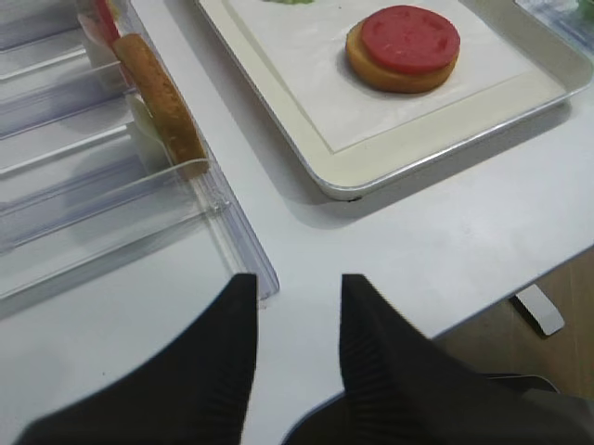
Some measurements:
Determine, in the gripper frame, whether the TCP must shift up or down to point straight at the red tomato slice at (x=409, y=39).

up

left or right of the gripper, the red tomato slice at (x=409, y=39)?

right

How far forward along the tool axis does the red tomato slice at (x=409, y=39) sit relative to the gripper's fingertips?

11.9 in

